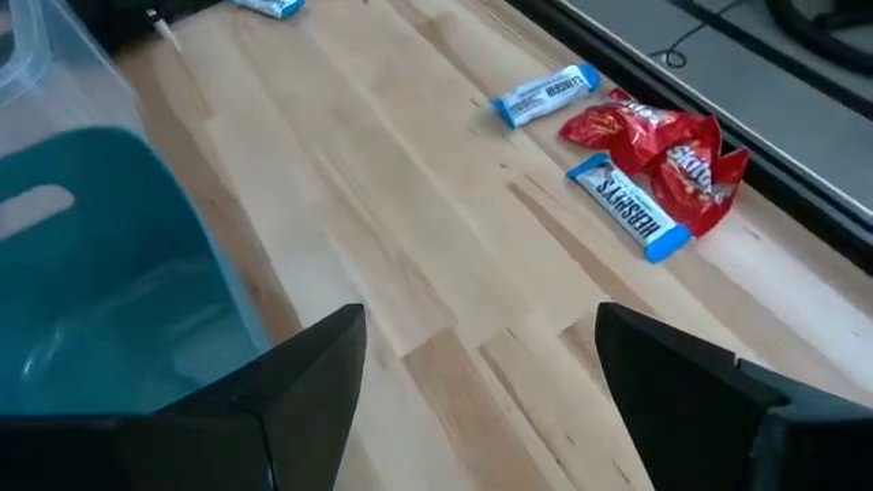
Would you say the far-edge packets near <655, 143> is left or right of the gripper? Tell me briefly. Hmm, right.
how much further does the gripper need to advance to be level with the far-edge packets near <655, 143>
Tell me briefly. Close to 230 millimetres.
